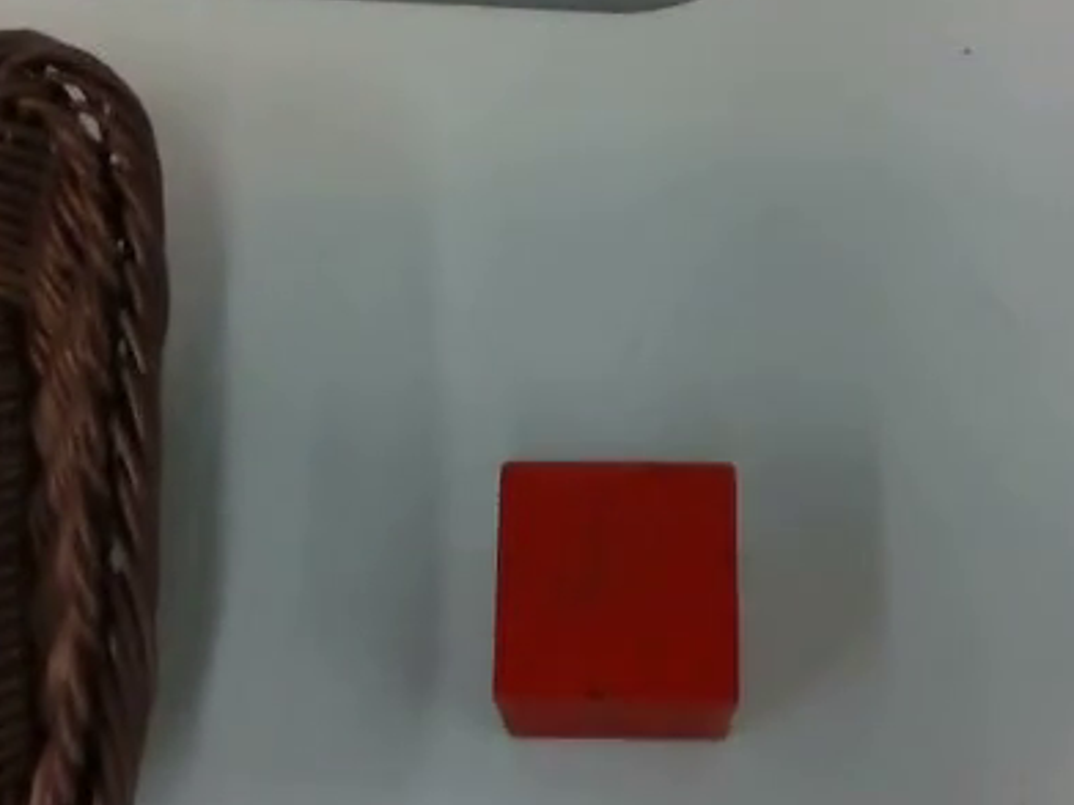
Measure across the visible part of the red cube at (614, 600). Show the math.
Real size ≈ 4.8 cm
Edges: (495, 600), (737, 600)
Size in the image = 737 - 495 = 242 px
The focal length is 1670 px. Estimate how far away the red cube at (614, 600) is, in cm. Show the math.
Distance = focal length * real size / size in the image = 1670 * 4.8 / 242 = 33.1 cm
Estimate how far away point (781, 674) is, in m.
0.38
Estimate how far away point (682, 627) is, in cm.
33.1
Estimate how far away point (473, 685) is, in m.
0.38
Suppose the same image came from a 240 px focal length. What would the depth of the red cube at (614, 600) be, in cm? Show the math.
Distance = focal length * real size / size in the image = 240 * 4.8 / 242 = 4.8 cm
